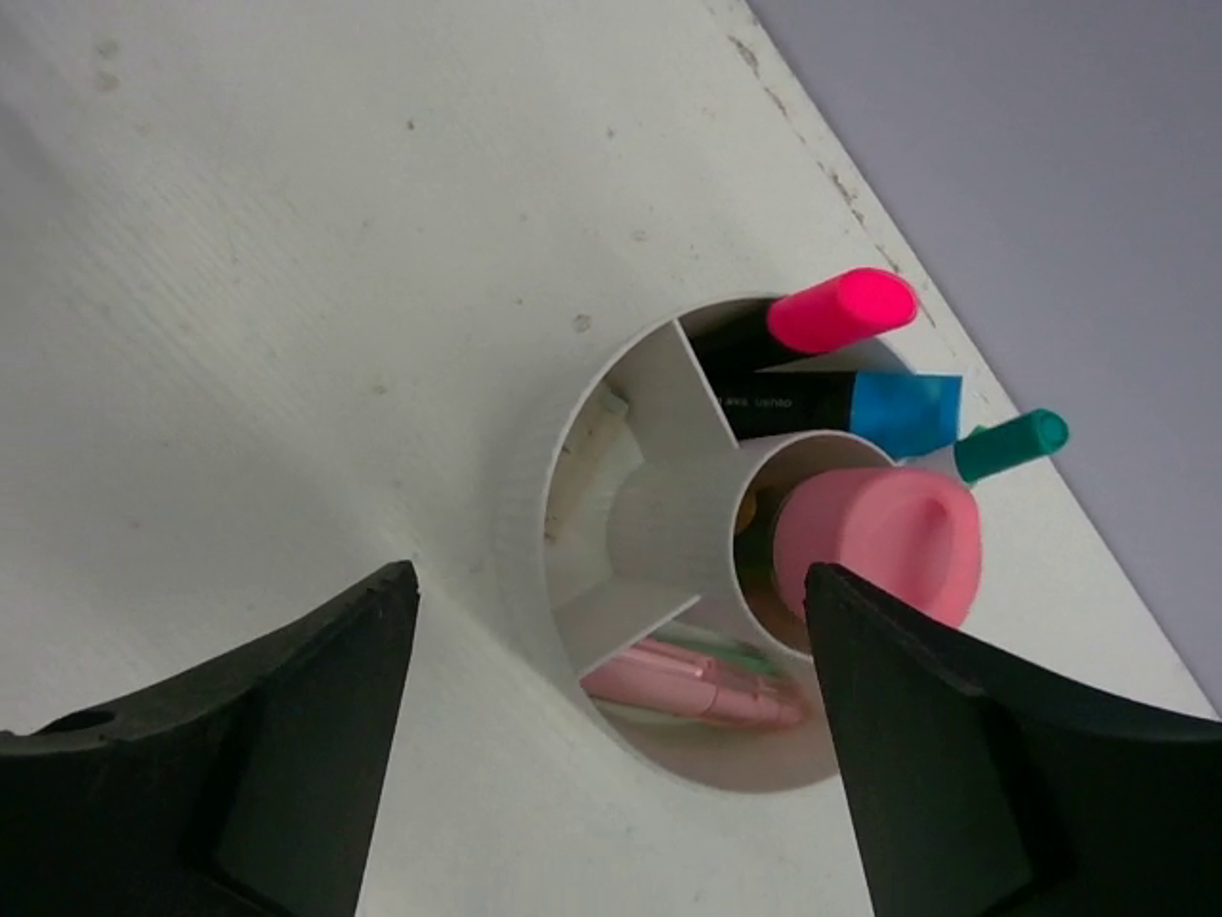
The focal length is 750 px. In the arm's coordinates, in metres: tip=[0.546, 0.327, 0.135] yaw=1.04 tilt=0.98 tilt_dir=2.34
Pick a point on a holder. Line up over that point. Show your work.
Holder: pixel (659, 526)
Going straight down, the gripper lands at: (533, 569)
Gap right in the image: about 0.041 m
Gap up in the image: about 0.011 m
Image right, in the arm's axes = (cos(yaw), sin(yaw)) = (cos(1.04), sin(1.04)) = (0.506, 0.862)
Image up, in the arm's axes = (-sin(yaw), cos(yaw)) = (-0.862, 0.506)
Move = gap right * image right + gap up * image up = 0.041 * (0.506, 0.862) + 0.011 * (-0.862, 0.506) = (0.011, 0.041) m
Target = tip + move = (0.546, 0.327) + (0.011, 0.041) = (0.557, 0.368) m
Distance to move = sqrt(0.011^2 + 0.041^2) = 0.042 m
Lined up to begin with (within 0.02 m)? 0.042 >= 0.02, so no
